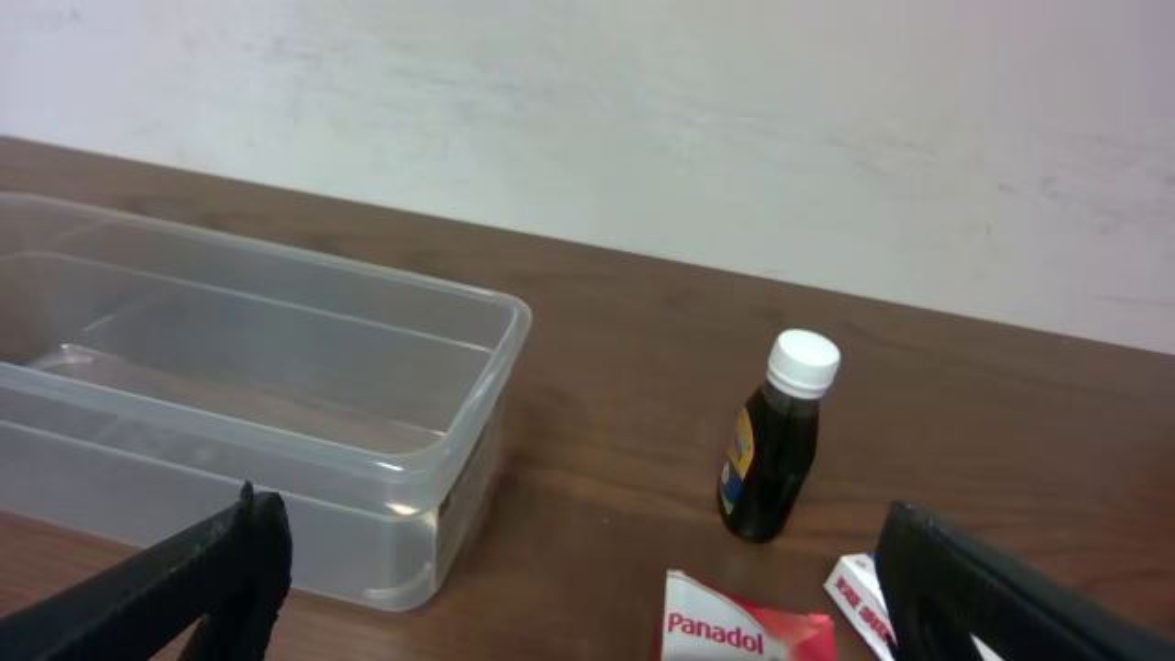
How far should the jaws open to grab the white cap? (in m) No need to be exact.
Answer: The white cap: about 0.03 m.
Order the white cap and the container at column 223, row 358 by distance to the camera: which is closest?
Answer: The white cap is the nearer one.
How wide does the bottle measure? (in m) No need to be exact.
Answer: That'd be about 0.04 m.
